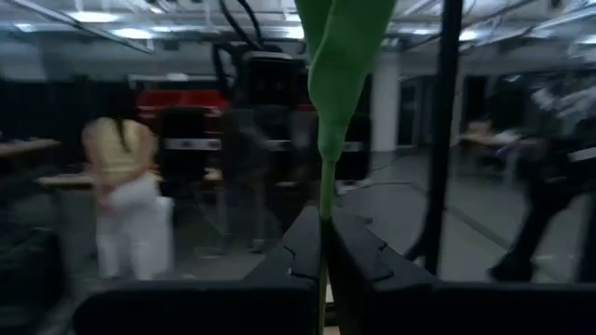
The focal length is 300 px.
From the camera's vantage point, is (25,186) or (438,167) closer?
(438,167)

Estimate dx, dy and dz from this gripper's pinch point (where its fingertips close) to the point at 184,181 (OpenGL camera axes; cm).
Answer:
(-10.7, 0.9, -14.3)

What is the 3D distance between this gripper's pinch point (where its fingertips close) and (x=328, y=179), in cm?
2.0

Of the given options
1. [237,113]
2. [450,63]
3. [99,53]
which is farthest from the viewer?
[99,53]

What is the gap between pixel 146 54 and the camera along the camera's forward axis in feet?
15.178

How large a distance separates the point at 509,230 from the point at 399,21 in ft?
12.534

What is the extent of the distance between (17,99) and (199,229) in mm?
2657

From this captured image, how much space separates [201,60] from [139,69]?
962mm

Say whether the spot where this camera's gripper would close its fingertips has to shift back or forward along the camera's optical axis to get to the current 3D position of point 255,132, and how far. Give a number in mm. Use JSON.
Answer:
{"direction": "forward", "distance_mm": 130}

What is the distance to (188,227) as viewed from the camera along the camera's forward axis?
3.367m

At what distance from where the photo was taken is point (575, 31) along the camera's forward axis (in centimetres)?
449.2

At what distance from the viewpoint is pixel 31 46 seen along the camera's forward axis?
4253 millimetres

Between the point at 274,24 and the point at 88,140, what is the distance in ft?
11.462

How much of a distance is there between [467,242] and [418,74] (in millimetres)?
3522

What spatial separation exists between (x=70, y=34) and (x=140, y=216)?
389.4 centimetres

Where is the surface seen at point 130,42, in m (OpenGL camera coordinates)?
(-2.587, 1.958, -4.566)

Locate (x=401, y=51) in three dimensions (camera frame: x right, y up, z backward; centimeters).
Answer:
(185.6, 216.3, -546.5)

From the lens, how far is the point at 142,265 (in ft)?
7.396

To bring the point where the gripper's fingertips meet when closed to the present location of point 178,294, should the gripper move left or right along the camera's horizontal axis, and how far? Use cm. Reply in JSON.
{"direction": "left", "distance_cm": 2.4}

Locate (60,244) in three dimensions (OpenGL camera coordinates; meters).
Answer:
(-1.722, -0.534, -2.147)

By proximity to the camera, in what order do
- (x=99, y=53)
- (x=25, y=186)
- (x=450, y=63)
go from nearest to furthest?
(x=450, y=63) < (x=25, y=186) < (x=99, y=53)

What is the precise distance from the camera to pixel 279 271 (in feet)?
0.204

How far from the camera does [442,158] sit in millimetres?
716

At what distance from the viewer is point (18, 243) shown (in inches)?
74.95

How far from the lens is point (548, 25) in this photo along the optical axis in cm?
469.2

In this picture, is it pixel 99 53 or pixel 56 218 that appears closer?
pixel 56 218

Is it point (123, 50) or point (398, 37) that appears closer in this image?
point (123, 50)
